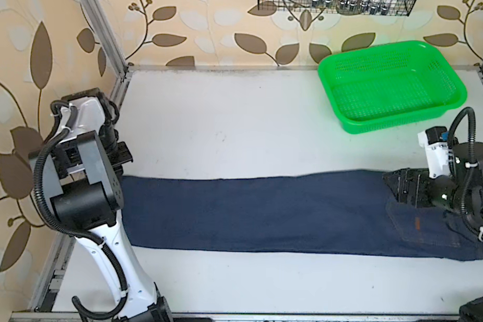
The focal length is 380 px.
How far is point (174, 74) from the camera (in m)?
1.217
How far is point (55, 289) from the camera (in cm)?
84.0
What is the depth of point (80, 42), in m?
1.041
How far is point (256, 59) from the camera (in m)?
1.242
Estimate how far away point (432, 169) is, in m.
0.693
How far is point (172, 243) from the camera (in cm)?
85.7
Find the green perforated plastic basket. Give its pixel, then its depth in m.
(372, 87), 1.174 m
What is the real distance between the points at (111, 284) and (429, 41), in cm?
105.4
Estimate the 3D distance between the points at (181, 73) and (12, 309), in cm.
71.5
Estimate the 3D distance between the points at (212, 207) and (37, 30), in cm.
56.8
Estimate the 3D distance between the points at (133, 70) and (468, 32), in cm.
105.7
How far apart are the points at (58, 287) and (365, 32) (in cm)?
102.0
